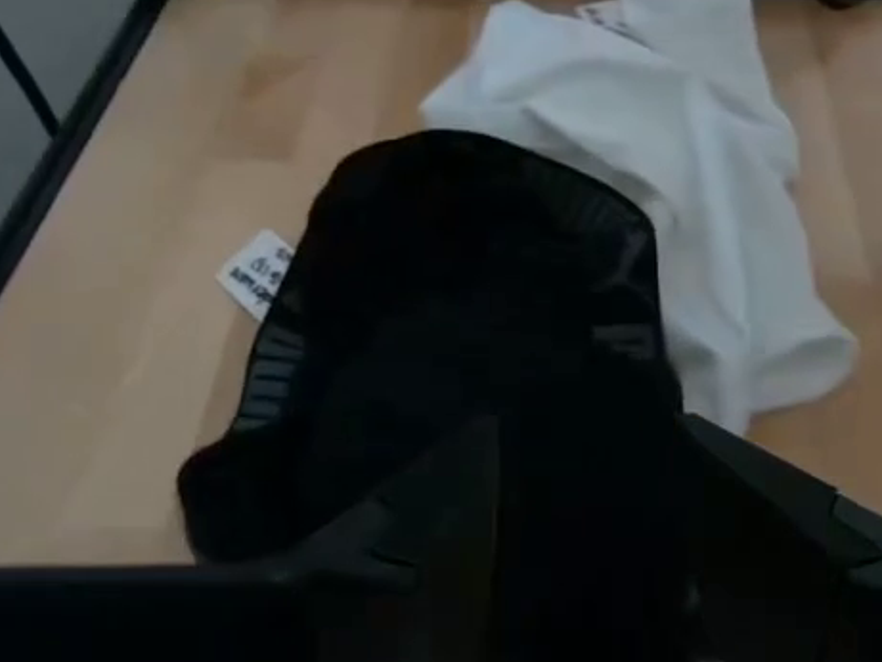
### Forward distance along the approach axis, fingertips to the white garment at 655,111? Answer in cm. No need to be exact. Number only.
21

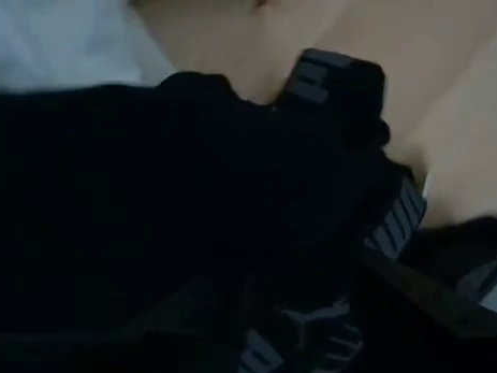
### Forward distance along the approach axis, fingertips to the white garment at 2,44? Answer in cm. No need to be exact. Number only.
4

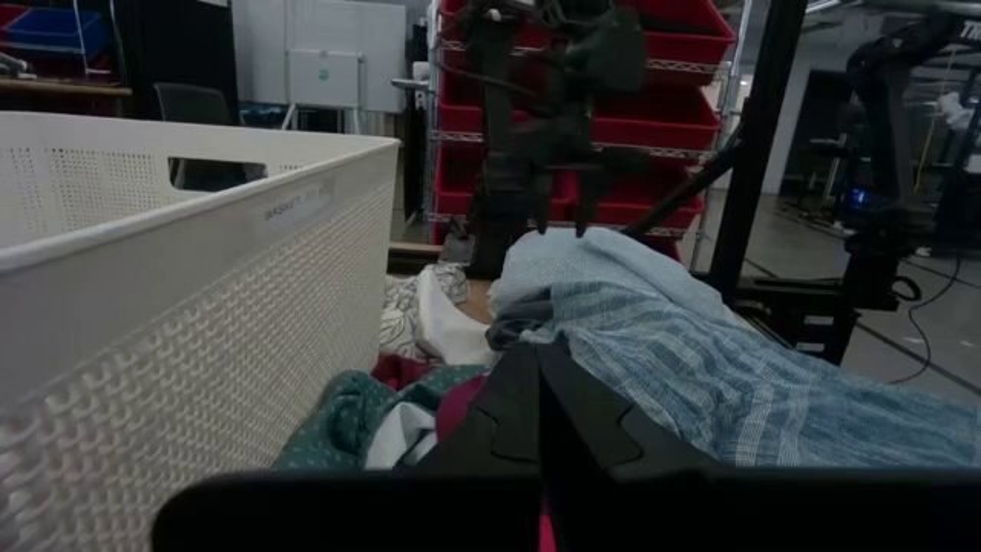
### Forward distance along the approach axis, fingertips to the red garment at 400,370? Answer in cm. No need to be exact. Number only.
25

